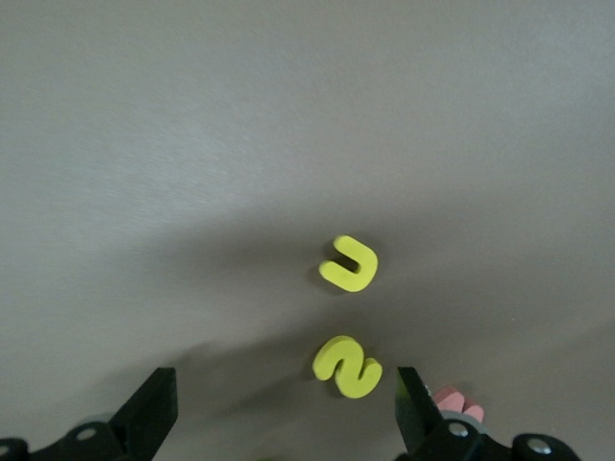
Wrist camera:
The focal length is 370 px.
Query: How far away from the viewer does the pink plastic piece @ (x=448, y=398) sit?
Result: 8 inches
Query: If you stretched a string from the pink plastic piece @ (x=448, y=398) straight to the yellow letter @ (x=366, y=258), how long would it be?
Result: 3 inches
